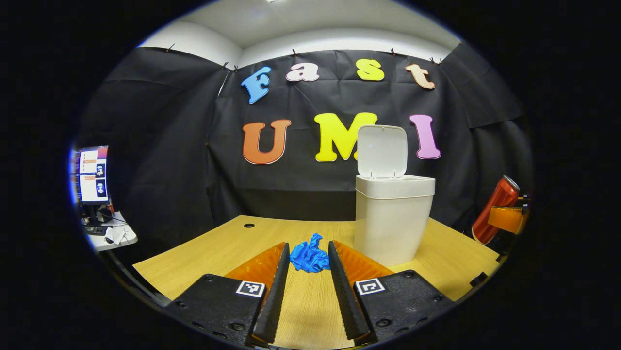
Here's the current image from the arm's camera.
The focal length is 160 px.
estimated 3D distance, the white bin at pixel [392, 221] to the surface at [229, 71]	148.3 centimetres
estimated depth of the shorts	no shorts in view
